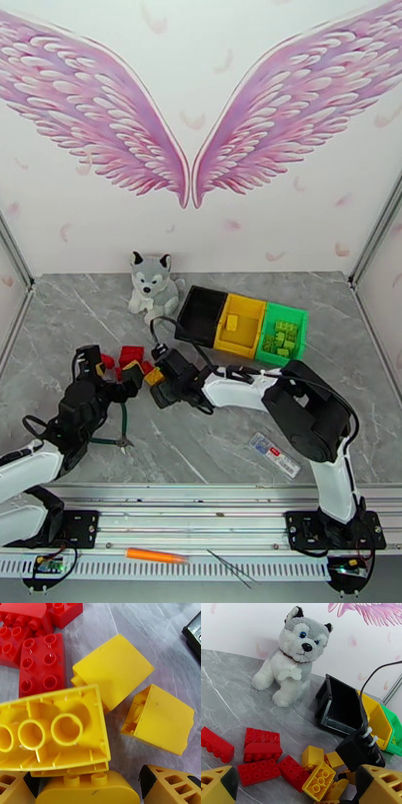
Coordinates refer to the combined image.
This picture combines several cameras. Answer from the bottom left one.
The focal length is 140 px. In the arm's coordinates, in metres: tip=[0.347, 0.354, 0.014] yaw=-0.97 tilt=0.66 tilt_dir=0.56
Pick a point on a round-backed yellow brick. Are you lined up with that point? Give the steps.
Round-backed yellow brick: at (92, 796)
Going straight down, the gripper lands at: (91, 773)
Offset right in the picture ≈ -0.001 m
Offset up in the picture ≈ -0.005 m
Picture right, in the arm's axes = (cos(yaw), sin(yaw)) = (cos(-0.97), sin(-0.97)) = (0.565, -0.825)
Picture up, in the arm's axes = (-sin(yaw), cos(yaw)) = (0.825, 0.565)
Move = offset right × picture right + offset up × picture up = -0.001 × (0.565, -0.825) + (-0.005) × (0.825, 0.565) = (-0.005, -0.002) m
Goal = tip + move = (0.347, 0.354) + (-0.005, -0.002) = (0.342, 0.352) m
Distance to move = √((-0.005)² + (-0.002)²) = 0.005 m
Lined up (within 0.02 m)? 0.005 < 0.02, so yes
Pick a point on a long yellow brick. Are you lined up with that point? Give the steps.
Long yellow brick: at (42, 735)
Going straight down, the gripper lands at: (91, 773)
Offset right in the picture ≈ -0.025 m
Offset up in the picture ≈ 0.029 m
Picture right, in the arm's axes = (cos(yaw), sin(yaw)) = (cos(-0.97), sin(-0.97)) = (0.565, -0.825)
Picture up, in the arm's axes = (-sin(yaw), cos(yaw)) = (0.825, 0.565)
Move = offset right × picture right + offset up × picture up = -0.025 × (0.565, -0.825) + 0.029 × (0.825, 0.565) = (0.010, 0.037) m
Goal = tip + move = (0.347, 0.354) + (0.010, 0.037) = (0.357, 0.391) m
Distance to move = √(0.010² + 0.037²) = 0.038 m
Lined up (within 0.02 m)? 0.038 ≥ 0.02, so no
